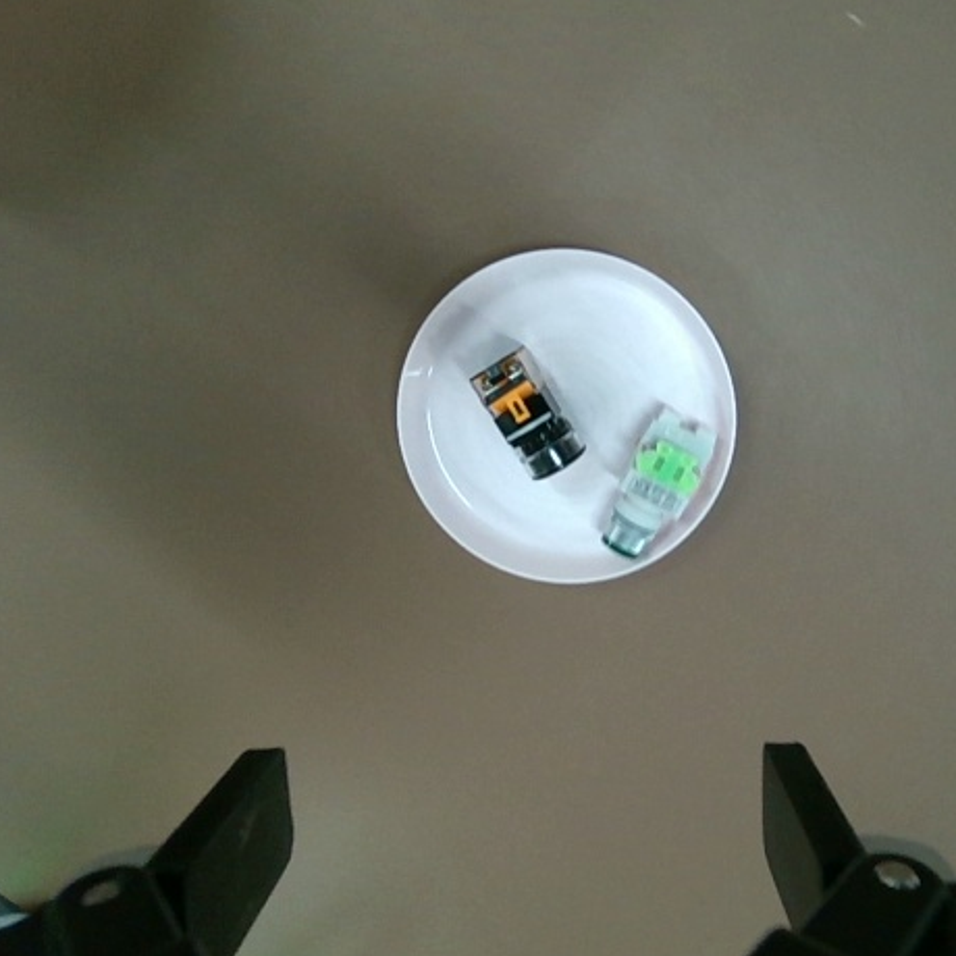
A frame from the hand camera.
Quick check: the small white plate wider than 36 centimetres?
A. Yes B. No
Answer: B
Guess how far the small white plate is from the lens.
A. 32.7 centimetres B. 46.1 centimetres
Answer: B
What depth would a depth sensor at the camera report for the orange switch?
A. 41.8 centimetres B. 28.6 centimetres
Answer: A
